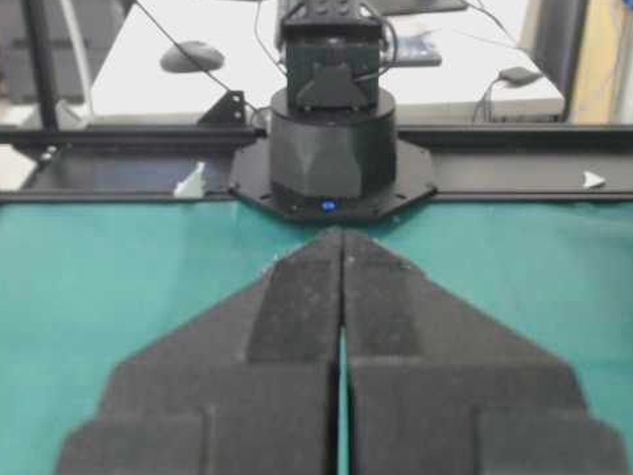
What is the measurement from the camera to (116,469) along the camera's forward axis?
3.11 inches

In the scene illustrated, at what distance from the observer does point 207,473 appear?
78mm

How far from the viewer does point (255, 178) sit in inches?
32.89

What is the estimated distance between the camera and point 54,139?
3.098 ft

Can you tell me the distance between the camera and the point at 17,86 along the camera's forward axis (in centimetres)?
345.2

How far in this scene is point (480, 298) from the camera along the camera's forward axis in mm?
683

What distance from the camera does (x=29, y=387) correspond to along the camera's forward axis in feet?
1.931

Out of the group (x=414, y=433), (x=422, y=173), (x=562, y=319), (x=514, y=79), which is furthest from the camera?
(x=514, y=79)

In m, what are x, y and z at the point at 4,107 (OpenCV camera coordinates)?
(-1.265, -0.528, 3.512)

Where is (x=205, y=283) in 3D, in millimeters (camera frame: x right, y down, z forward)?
(-91, 37, 701)

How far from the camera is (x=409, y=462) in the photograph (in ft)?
0.265

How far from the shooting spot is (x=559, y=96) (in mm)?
1111

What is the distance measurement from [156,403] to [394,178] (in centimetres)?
75.1

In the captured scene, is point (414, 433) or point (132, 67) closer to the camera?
point (414, 433)

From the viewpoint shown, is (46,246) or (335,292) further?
(46,246)

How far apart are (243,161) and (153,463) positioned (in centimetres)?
79.9

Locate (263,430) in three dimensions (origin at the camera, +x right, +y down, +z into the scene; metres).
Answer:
(-0.005, 0.018, 0.081)

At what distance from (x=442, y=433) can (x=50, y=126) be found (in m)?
0.946

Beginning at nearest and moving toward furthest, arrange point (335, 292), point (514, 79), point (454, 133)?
point (335, 292), point (454, 133), point (514, 79)

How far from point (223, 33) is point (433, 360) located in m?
1.285

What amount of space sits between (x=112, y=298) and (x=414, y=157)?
1.135 ft

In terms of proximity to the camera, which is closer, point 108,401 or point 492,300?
point 108,401
